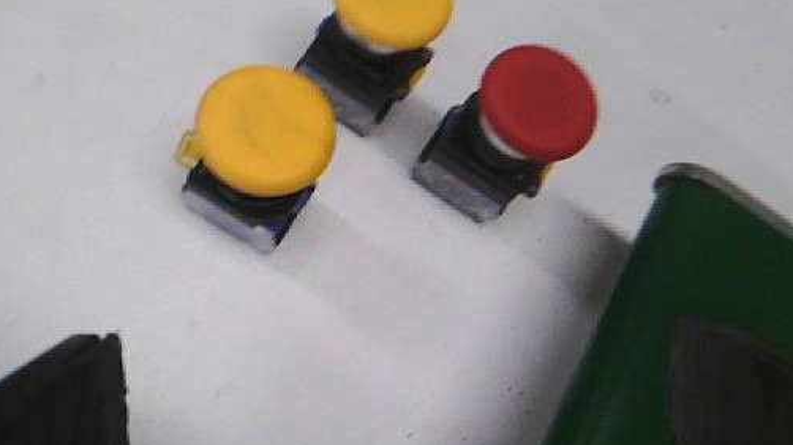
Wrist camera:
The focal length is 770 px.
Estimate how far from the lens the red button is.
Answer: 23.7 centimetres
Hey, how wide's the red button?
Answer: 3.8 centimetres
